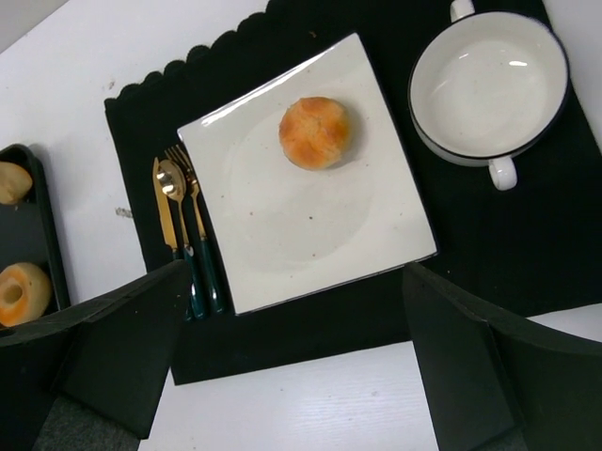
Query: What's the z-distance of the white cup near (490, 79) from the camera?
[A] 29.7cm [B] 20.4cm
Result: [A]
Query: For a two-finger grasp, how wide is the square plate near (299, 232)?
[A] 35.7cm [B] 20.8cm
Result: [B]
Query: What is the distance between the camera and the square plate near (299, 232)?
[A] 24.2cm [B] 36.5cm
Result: [B]
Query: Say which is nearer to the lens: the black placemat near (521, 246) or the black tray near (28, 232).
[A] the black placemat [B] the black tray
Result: [A]
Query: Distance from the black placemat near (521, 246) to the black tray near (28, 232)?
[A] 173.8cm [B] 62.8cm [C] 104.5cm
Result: [B]
